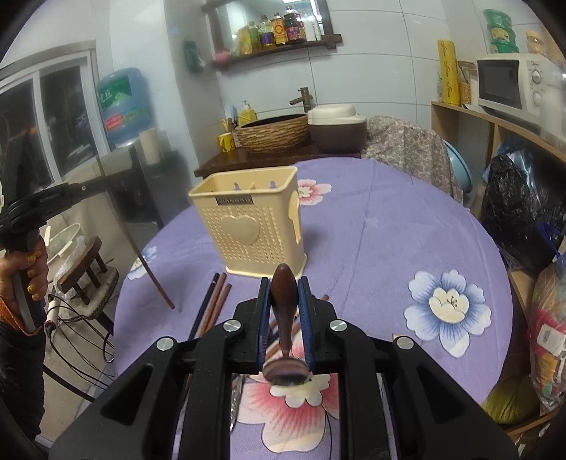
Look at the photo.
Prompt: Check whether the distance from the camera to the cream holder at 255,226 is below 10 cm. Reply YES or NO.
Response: NO

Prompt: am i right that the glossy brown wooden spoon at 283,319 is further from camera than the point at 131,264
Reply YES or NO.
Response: NO

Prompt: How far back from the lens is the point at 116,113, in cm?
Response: 71.5 cm

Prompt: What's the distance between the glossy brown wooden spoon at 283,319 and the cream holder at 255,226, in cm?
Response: 17.7 cm

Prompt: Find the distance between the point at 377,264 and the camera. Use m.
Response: 0.317 m

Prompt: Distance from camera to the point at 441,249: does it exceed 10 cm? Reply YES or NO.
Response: YES

